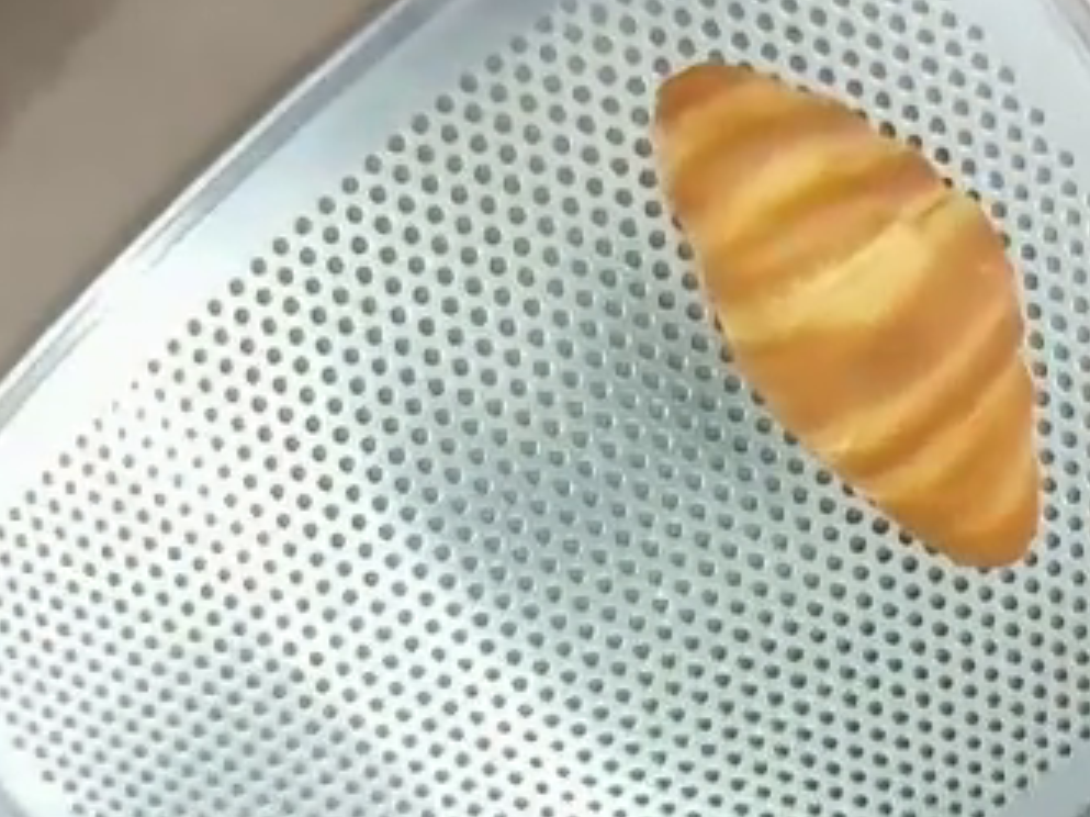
Q1. What's the range from the camera to the golden croissant? I need it in inches.
A1. 10.2 inches.

Q2. what depth is the perforated metal tray at
I need it in inches.
A2. 13.1 inches.

Q3. Could you tell me the width of the golden croissant? I need it in inches.
A3. 2.7 inches.

